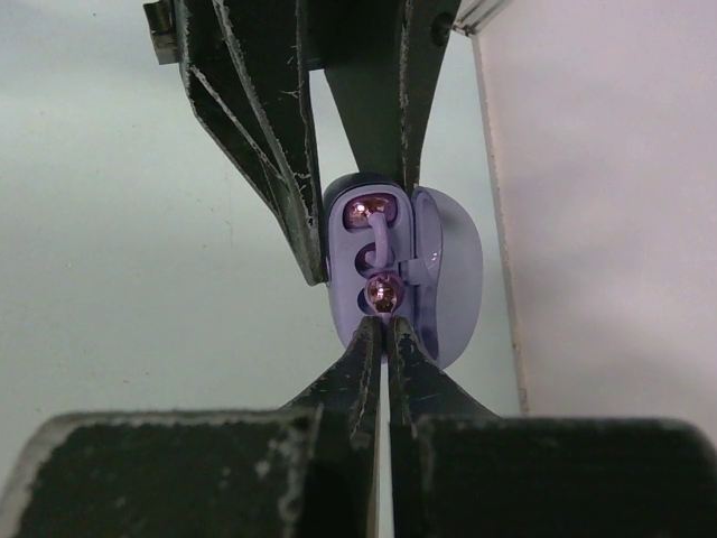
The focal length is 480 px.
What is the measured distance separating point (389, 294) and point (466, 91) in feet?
2.238

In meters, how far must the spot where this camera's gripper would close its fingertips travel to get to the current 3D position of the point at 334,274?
0.023

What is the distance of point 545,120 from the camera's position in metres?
0.678

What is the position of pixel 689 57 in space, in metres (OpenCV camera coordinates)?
(0.370, -0.236, 0.513)

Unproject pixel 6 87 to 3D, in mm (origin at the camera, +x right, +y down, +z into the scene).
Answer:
(-300, -155, 427)

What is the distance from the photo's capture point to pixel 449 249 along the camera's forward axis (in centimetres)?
13.9

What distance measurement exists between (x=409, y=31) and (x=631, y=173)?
1.767 ft

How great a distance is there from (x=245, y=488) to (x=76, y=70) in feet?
1.755

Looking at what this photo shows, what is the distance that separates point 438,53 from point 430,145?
557 mm

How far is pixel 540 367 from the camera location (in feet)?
2.143

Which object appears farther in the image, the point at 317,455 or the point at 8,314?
the point at 8,314

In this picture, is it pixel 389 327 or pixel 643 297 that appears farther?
pixel 643 297

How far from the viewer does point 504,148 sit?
738 mm

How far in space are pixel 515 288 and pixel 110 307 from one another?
1.718 ft

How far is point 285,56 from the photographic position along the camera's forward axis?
120 millimetres

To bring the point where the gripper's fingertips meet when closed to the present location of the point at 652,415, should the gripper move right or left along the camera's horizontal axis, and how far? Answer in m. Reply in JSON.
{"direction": "right", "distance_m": 0.324}

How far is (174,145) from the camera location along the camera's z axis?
0.488 metres

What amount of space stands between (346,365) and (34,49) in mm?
496

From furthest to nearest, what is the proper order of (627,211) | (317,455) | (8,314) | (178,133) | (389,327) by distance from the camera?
(627,211) → (178,133) → (8,314) → (389,327) → (317,455)

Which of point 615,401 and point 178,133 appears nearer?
point 178,133

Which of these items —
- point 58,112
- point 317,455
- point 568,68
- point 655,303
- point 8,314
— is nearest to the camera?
point 317,455

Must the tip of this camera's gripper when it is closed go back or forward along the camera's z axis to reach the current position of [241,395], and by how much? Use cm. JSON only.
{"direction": "forward", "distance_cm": 31.6}

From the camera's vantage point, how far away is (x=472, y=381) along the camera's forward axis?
617mm

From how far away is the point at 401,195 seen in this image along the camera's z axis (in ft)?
0.476

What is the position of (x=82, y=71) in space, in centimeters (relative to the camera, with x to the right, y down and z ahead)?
(-25.6, -18.4, 46.2)

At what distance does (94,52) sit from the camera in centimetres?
47.1

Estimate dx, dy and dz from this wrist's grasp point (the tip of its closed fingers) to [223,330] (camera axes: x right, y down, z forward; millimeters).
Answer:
(-137, 41, 321)
